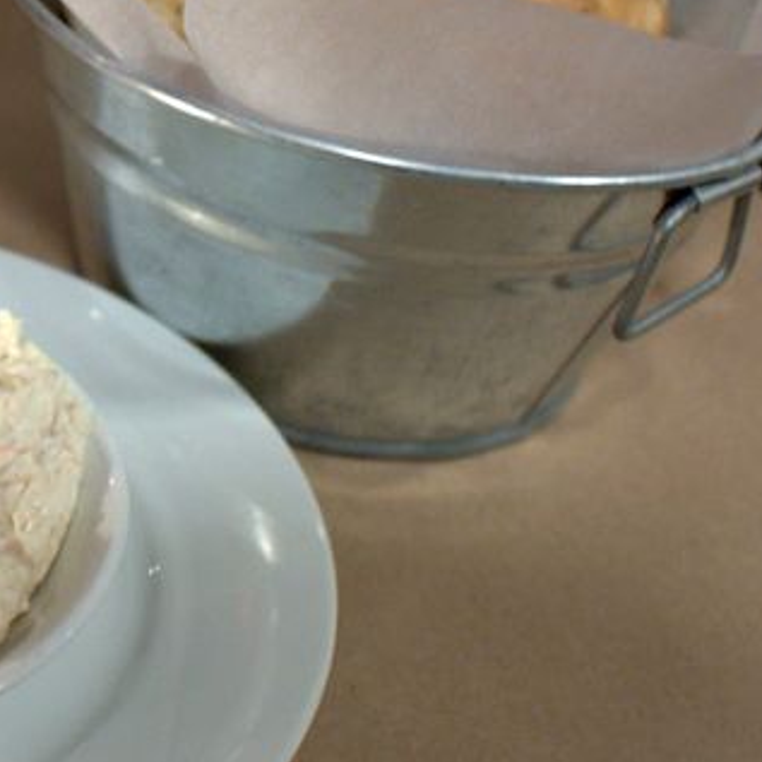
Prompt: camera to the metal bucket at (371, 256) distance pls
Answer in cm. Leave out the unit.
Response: 40.8

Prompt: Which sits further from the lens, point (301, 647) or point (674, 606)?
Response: point (674, 606)

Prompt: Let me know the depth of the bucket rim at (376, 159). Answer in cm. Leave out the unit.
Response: 38.7

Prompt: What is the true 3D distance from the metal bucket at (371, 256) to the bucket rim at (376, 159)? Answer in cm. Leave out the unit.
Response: 2.9

